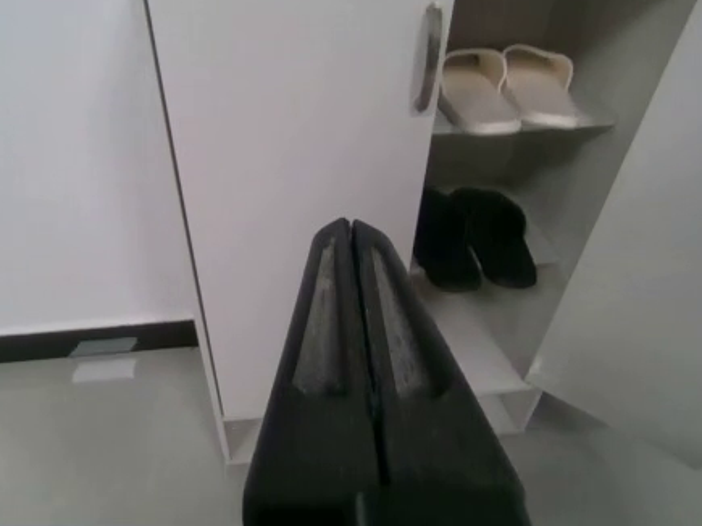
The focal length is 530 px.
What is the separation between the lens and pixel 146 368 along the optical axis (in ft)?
2.752

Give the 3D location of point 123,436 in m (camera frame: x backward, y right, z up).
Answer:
(-0.751, -0.336, -0.257)

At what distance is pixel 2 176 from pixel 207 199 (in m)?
0.365

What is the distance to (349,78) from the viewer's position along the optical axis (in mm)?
390

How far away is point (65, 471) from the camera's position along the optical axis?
0.703 metres

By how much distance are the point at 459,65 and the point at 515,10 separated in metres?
0.139

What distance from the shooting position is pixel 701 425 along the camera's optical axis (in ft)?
2.034

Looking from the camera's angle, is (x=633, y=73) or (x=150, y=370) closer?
(x=633, y=73)

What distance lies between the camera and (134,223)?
70.7cm

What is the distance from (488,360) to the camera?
0.770 m

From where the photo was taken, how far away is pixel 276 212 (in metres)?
0.457

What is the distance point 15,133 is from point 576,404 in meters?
0.769

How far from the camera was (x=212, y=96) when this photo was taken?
0.381m

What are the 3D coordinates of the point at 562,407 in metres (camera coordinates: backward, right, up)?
(-0.853, 0.330, -0.227)

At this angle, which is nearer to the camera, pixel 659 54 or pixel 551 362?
pixel 659 54

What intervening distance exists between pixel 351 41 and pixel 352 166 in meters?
0.103

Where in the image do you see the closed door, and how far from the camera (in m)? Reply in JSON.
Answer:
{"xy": [276, 141], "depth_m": 0.413}
